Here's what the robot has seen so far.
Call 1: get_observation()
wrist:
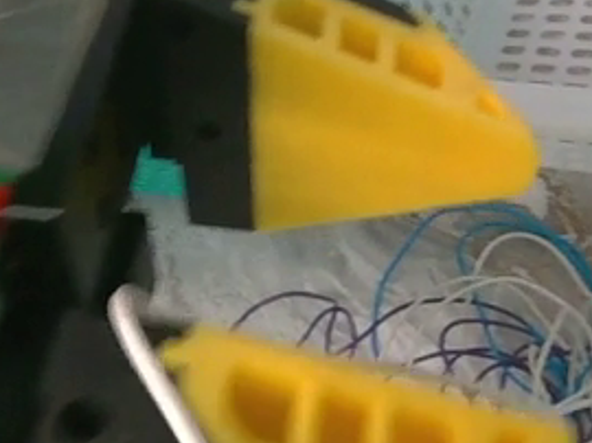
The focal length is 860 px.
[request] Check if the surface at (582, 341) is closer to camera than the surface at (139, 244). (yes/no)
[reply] no
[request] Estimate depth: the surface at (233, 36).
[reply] about 15.2 centimeters
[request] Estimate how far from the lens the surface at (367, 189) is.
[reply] about 17.8 centimeters
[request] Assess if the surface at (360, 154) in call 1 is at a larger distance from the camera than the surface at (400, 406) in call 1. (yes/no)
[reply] yes
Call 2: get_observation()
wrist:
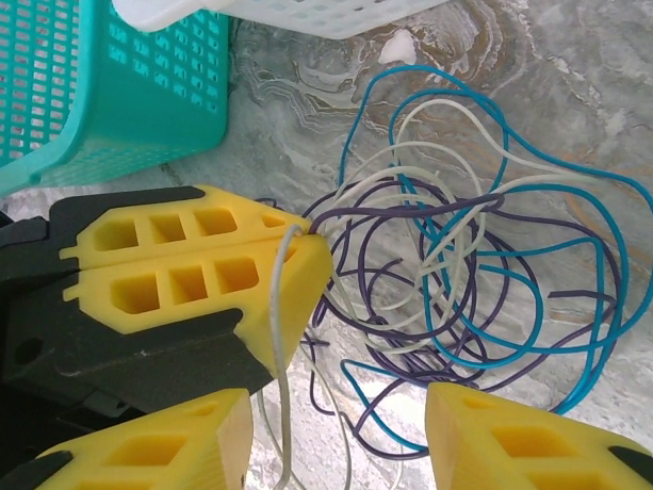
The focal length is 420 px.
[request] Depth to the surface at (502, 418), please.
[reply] about 7.2 centimeters
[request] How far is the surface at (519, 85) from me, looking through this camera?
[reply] about 17.0 centimeters
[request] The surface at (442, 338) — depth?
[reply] about 18.2 centimeters
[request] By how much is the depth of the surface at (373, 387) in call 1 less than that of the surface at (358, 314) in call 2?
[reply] 9.4 centimeters
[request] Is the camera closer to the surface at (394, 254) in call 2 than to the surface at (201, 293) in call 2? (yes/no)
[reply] no
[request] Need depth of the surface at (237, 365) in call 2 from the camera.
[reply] about 10.4 centimeters
